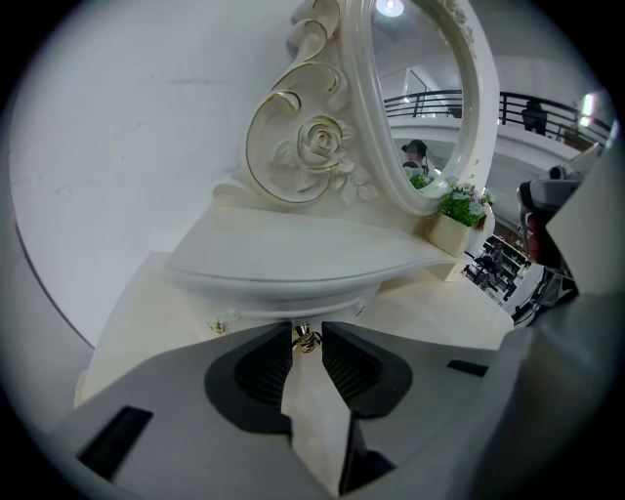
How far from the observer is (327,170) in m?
0.176

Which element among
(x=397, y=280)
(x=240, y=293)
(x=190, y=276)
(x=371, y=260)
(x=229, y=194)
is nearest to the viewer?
(x=190, y=276)

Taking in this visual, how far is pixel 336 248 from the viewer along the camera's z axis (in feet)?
0.458

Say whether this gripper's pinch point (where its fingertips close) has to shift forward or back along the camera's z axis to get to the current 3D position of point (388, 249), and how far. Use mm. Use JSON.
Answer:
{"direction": "forward", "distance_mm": 67}

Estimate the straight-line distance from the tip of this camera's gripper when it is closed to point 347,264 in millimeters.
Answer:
48

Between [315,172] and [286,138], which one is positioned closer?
[286,138]

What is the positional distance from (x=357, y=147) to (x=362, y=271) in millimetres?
181

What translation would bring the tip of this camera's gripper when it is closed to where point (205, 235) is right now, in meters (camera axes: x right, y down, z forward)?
(-0.102, -0.066, 0.006)

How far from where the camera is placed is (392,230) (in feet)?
0.936

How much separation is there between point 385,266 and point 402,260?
0.148ft

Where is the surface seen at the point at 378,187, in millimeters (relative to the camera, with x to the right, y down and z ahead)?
(117, -108, 228)

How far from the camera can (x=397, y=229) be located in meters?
0.310

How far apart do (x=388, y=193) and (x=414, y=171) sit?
21.6 centimetres

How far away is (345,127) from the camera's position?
15.9 centimetres

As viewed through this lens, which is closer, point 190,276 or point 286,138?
point 190,276

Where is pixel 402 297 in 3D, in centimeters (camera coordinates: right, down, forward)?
(18.4, 9.4, 25.6)

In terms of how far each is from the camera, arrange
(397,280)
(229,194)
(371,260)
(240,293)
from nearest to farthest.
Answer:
(240,293) < (371,260) < (229,194) < (397,280)

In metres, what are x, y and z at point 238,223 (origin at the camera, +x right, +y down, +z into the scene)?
(-0.072, -0.027, 0.139)

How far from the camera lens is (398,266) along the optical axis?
0.143 m

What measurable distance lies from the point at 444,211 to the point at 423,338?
12.04 inches

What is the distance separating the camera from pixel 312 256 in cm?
11.5

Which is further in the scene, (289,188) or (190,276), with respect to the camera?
(289,188)

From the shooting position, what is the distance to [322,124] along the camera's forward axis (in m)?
0.142

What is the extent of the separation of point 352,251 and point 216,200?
0.561 ft

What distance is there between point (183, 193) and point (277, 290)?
182 millimetres

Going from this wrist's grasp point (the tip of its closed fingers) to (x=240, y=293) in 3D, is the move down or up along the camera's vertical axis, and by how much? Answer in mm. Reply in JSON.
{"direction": "up", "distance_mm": 24}

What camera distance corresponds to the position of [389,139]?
0.172 meters
